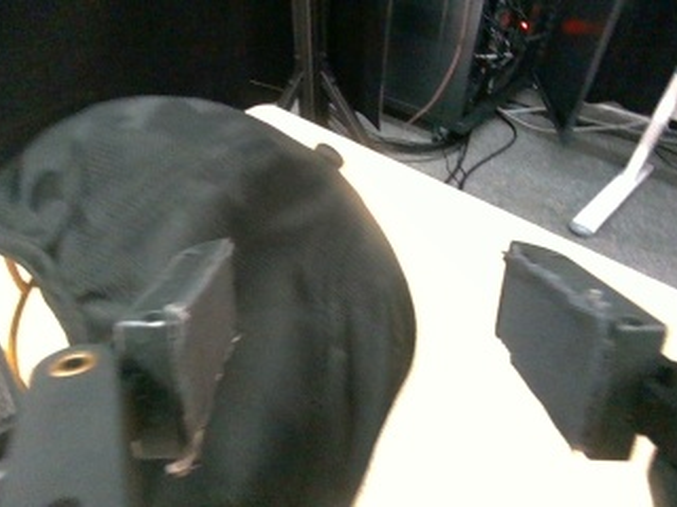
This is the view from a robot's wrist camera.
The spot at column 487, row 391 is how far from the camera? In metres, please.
about 0.371 m
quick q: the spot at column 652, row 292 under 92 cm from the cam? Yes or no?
yes
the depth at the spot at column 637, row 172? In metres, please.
about 1.611 m
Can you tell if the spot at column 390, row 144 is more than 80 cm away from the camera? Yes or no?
yes
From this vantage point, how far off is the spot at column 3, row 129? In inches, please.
about 45.4 in
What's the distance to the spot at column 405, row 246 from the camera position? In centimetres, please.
about 49.9 cm
